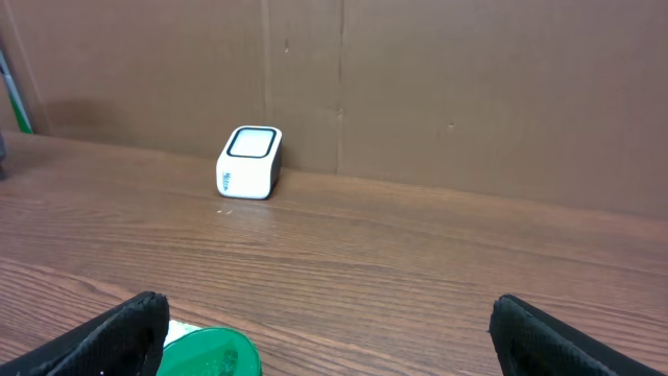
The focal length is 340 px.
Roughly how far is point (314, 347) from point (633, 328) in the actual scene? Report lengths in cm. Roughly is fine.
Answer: 31 cm
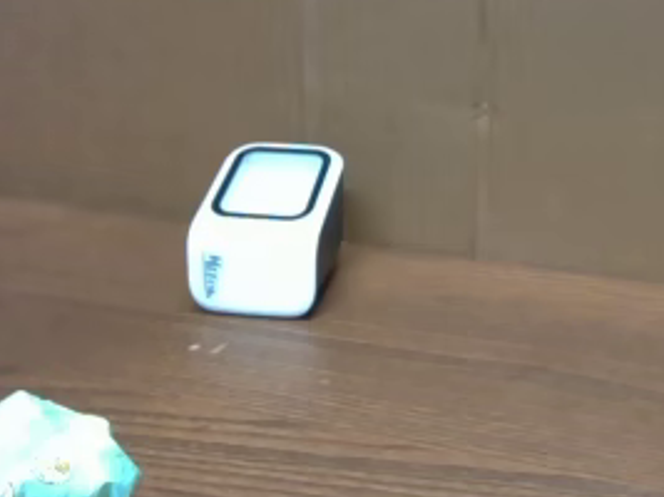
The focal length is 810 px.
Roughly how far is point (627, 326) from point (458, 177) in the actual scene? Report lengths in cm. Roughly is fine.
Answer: 18 cm
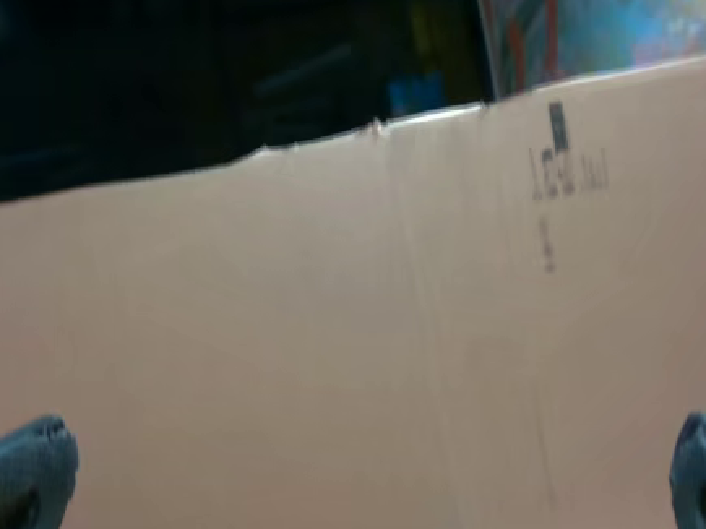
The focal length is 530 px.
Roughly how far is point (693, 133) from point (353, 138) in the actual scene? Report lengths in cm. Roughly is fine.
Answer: 47 cm
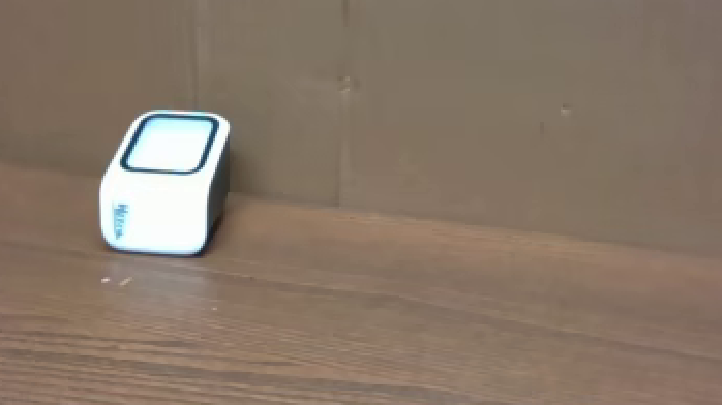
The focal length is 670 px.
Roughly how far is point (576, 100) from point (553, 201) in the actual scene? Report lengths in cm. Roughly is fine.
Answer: 9 cm
